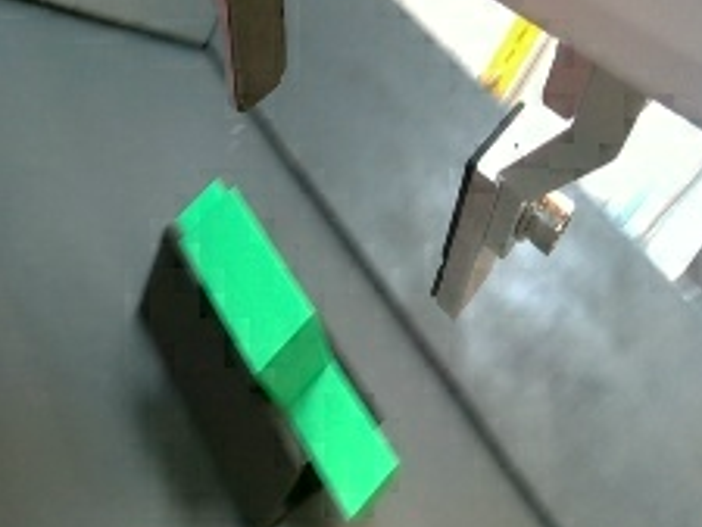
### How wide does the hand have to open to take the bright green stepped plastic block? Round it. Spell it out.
Three centimetres.

